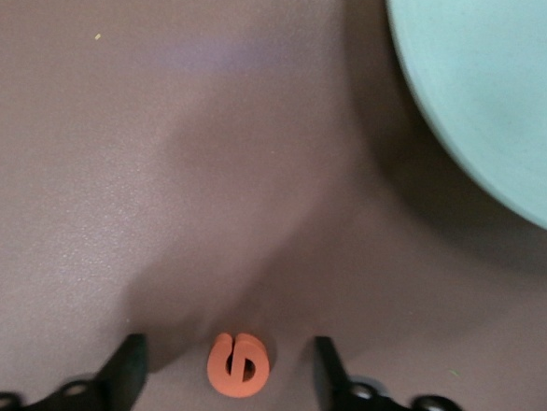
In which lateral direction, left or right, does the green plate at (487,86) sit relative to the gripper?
right
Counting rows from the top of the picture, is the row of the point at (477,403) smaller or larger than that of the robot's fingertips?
larger
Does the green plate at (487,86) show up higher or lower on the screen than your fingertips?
higher
